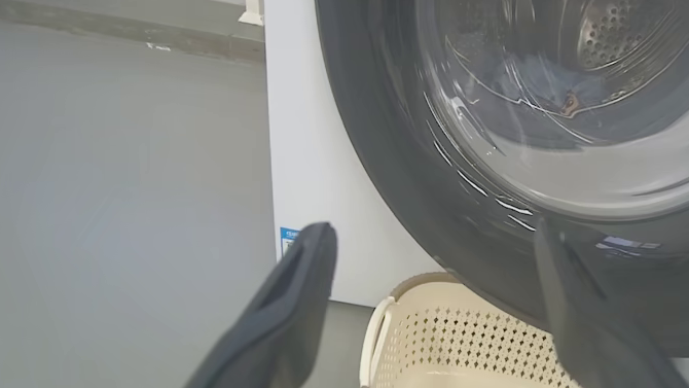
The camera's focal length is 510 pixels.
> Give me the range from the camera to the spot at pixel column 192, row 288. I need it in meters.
0.741
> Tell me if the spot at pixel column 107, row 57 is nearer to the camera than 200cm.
yes
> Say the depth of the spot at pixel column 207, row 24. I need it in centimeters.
129.0
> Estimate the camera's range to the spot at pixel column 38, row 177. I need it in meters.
0.923
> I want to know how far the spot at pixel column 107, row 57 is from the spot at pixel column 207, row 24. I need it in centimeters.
24.0
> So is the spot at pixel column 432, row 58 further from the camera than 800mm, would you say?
no
